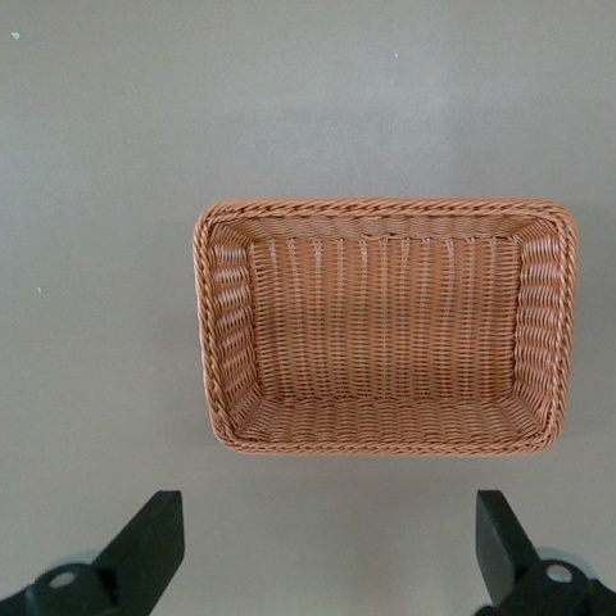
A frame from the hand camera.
how much to nudge the hand left or right for the brown wicker basket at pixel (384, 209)
(Unit: mm)

right 29

Robot, how far forward along the gripper's pointing direction is the brown wicker basket from your fingertips? (Unit: mm) Number only.

282

